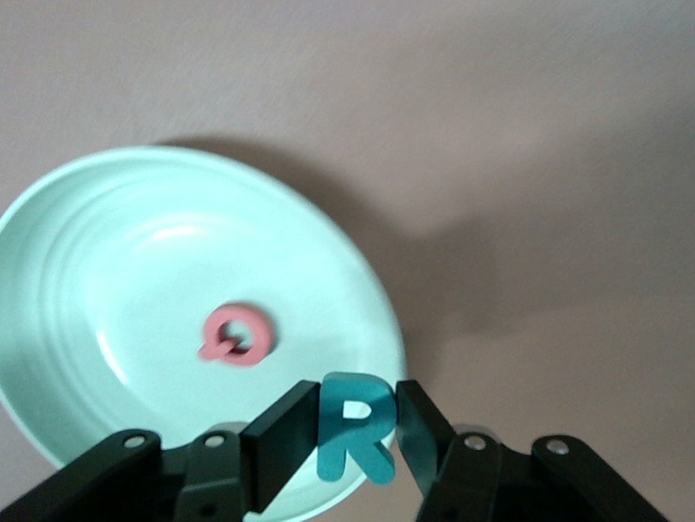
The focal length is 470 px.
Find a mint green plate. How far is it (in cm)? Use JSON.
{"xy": [132, 240], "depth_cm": 21.9}
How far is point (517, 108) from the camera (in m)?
0.192
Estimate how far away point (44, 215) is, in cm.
20.4
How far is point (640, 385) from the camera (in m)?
0.227
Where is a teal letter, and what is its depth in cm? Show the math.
Location: (355, 435)
Opposite edges: (355, 461), (359, 374)
Apparent size = √((359 - 355)² + (461 - 374)²) = 87 px
Physical size ≈ 2.8 cm
Depth = focal length · physical size / apparent size = 470 · 2.8 / 87 = 15.1 cm
